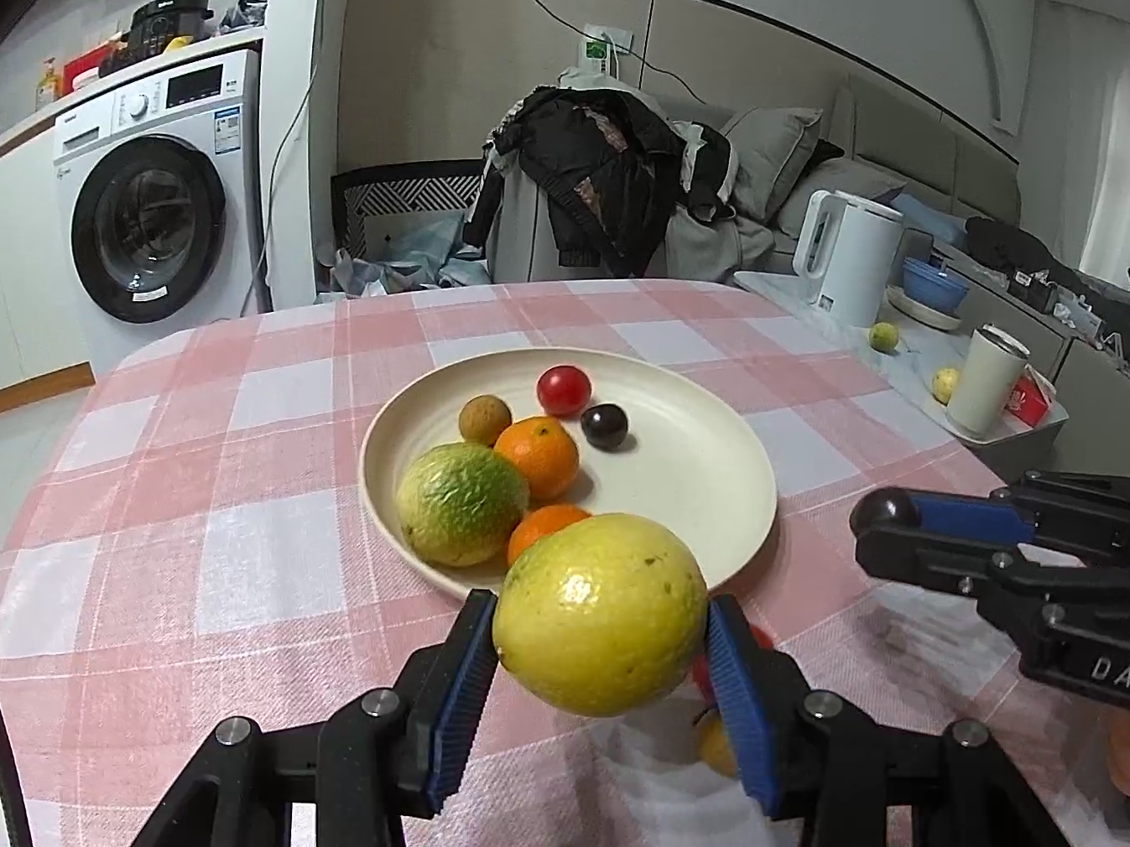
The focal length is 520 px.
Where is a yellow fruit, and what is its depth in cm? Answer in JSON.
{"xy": [599, 615], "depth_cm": 9.5}
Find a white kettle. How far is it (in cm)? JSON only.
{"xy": [851, 236], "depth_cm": 72.2}
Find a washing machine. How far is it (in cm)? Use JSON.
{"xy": [198, 256], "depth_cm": 83.5}
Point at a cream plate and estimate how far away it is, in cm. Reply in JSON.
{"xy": [692, 468], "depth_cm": 27.4}
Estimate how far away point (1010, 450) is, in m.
0.601
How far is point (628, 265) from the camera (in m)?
1.041
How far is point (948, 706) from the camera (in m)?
0.170
